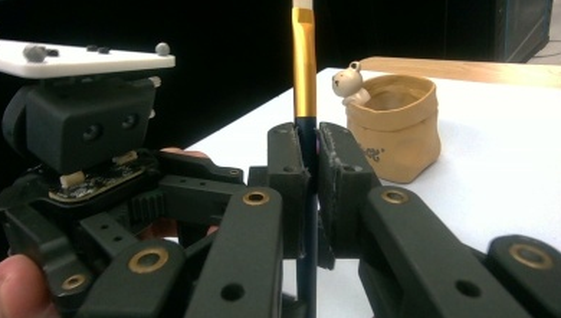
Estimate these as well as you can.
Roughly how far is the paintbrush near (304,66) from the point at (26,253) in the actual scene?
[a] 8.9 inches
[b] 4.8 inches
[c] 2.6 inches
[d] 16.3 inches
b

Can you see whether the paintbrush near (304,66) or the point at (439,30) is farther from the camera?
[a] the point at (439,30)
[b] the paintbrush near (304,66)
a

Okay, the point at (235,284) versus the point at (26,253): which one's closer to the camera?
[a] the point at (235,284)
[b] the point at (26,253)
a

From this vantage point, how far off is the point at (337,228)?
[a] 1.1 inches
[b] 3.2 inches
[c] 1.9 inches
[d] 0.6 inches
b

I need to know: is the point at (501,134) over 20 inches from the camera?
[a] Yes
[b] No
b

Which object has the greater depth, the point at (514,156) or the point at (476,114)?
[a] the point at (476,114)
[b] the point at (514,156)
a

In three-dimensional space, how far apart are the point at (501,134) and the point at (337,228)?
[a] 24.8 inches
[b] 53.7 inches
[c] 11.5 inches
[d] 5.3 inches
c

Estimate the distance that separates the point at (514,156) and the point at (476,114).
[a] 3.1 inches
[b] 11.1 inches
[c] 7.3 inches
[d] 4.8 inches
a

